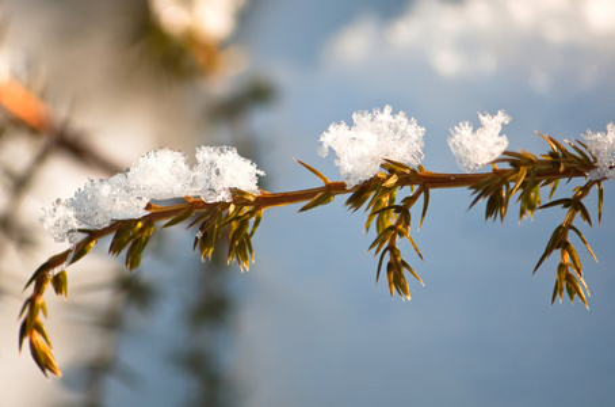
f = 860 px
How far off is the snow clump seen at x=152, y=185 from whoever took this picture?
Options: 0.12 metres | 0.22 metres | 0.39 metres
0.12 metres
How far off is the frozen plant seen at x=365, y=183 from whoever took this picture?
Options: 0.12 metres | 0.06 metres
0.12 metres
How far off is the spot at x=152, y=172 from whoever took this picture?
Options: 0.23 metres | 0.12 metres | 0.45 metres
0.12 metres
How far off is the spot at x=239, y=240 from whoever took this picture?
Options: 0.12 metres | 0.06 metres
0.12 metres
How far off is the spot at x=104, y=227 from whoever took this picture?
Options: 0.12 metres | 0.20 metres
0.12 metres
